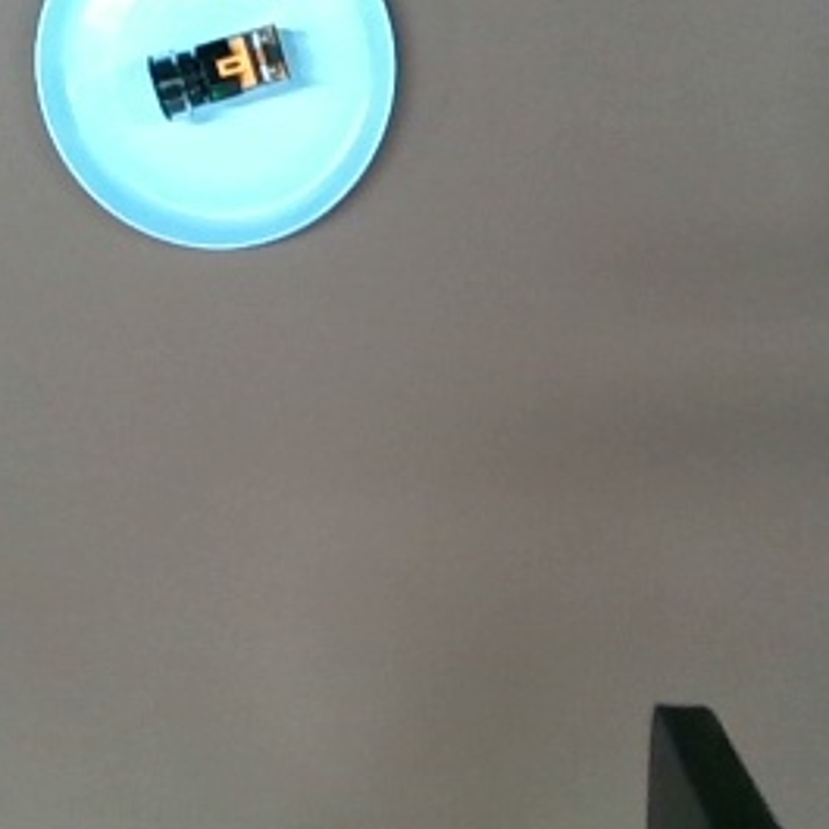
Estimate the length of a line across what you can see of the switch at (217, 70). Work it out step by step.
Physical size ~ 6.7 cm
Endpoints: (154, 89), (283, 52)
Size in pixels = sqrt((283 - 154)**2 + (89 - 52)**2) = 134 px
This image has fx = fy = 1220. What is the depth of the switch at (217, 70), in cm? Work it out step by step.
Depth = focal length * physical size / size in pixels = 1220 * 6.7 / 134 = 61.0 cm
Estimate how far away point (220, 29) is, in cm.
62.7
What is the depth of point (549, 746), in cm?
70.8
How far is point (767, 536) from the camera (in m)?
0.68
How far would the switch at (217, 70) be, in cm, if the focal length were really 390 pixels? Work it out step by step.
Depth = focal length * physical size / size in pixels = 390 * 6.7 / 134 = 19.5 cm
